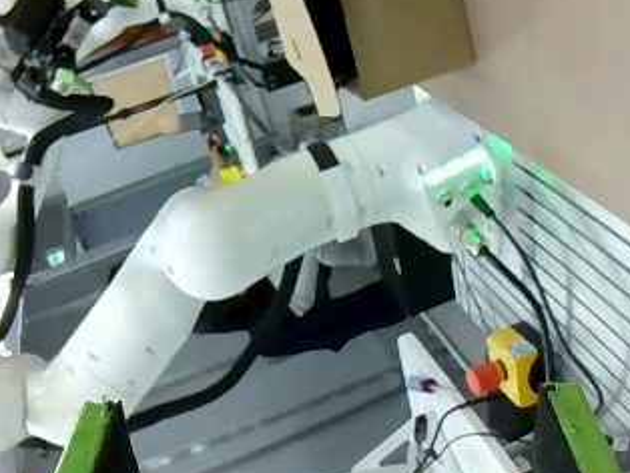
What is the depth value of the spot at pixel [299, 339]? Approx. 306cm
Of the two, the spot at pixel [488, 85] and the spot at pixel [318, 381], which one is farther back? The spot at pixel [318, 381]
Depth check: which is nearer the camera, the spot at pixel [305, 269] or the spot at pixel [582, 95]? The spot at pixel [582, 95]
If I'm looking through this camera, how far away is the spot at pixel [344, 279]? Approx. 314cm
